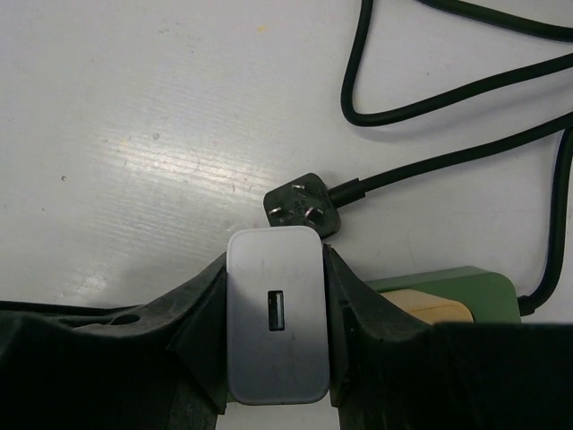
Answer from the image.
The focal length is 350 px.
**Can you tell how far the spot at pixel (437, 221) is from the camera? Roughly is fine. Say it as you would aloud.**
Twenty centimetres.

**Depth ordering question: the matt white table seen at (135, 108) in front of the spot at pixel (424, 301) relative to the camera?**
Nope.

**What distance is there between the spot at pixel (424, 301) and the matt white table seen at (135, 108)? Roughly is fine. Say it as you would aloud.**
Nineteen centimetres.

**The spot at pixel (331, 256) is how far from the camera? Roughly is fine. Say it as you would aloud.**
Thirteen centimetres.

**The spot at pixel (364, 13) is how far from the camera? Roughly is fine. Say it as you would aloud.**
Twenty centimetres.

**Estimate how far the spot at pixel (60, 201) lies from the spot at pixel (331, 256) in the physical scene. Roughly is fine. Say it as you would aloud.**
Seventeen centimetres.

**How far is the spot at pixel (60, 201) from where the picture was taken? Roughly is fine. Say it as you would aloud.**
Twenty-one centimetres.

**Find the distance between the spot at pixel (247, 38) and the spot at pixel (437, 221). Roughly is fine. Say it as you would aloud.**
Fifteen centimetres.

